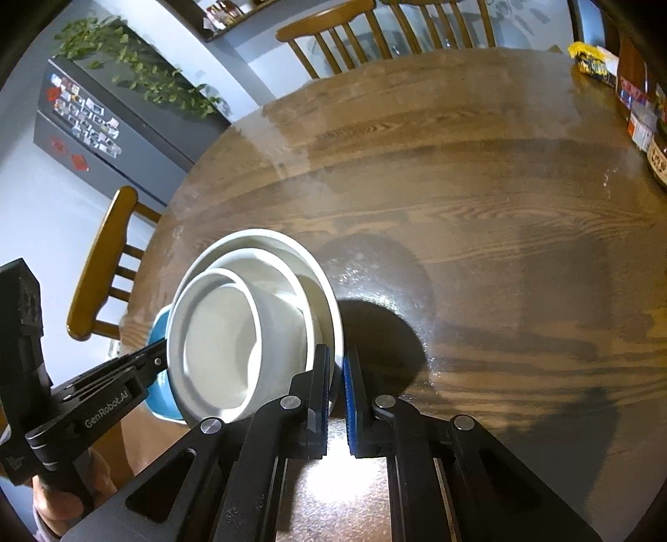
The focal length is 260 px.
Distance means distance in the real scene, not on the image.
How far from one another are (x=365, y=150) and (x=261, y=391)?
0.890 feet

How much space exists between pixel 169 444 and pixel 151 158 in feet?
4.204

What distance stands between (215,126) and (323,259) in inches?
56.57

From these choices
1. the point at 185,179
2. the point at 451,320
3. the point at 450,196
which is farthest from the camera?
the point at 185,179

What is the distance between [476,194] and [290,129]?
13.06 inches

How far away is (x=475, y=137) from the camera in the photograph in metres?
0.208

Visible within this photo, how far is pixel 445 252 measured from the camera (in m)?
0.184

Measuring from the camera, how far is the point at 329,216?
0.829ft

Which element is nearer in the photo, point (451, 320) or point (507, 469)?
point (507, 469)

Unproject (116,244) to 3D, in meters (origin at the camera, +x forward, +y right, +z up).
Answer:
(0.511, -0.580, 0.111)

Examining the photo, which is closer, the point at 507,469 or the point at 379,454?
the point at 507,469

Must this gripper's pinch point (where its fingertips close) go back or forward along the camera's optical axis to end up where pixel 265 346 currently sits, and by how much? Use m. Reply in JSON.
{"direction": "back", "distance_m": 0.021}

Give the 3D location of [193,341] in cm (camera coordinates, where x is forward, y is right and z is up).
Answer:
(15.0, -9.1, -3.7)

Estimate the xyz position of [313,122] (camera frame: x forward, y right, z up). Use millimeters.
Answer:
(353, -27, 261)

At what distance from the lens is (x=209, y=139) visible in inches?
44.98

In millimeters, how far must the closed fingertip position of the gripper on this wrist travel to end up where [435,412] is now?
85

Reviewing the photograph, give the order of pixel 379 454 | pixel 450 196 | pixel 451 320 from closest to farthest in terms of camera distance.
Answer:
pixel 379 454, pixel 451 320, pixel 450 196

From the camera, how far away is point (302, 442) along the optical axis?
66 millimetres

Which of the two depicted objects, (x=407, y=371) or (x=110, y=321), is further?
(x=110, y=321)

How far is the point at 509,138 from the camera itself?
0.188 meters

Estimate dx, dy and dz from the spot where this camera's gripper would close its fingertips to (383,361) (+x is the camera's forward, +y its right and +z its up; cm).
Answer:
(4.7, 3.6, -1.8)

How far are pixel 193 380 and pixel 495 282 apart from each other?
216mm

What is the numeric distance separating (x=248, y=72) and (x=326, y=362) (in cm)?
154.6

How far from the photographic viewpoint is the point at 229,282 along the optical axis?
0.139m

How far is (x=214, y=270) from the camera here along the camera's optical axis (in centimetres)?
13.0

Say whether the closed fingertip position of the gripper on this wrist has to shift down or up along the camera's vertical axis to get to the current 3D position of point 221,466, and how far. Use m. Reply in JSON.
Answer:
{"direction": "down", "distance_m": 0.017}

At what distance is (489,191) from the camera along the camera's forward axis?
0.598 feet
